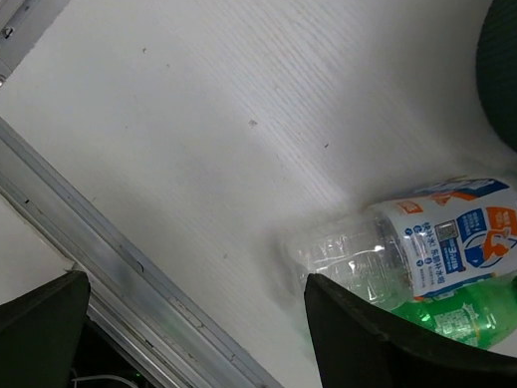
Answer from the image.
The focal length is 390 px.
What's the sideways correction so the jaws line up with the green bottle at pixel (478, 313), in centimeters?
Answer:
Looks like 18.2 cm to the right.
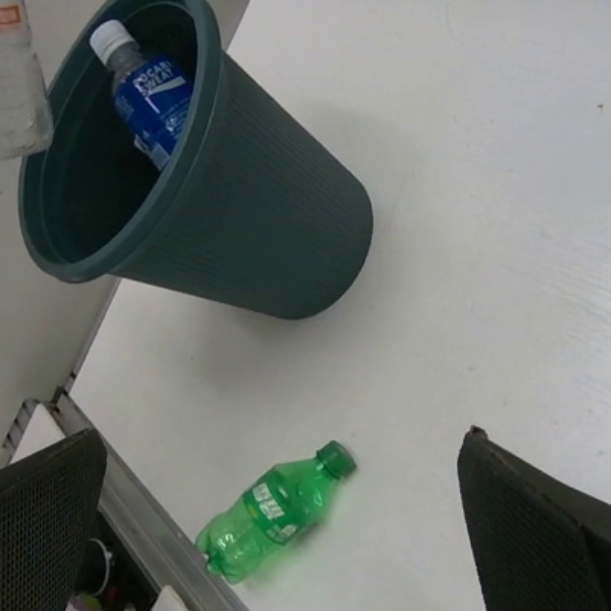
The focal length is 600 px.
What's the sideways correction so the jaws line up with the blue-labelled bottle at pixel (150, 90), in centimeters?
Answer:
Looks like 11.4 cm to the left.
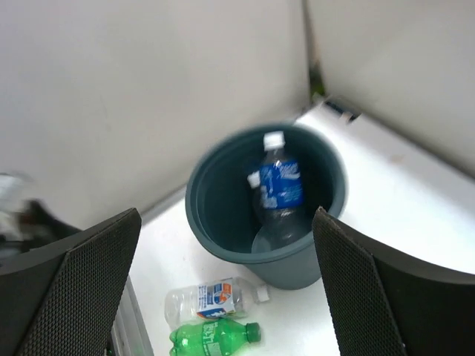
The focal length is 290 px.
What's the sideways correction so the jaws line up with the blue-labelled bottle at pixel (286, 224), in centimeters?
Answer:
Looks like 8.0 cm to the right.
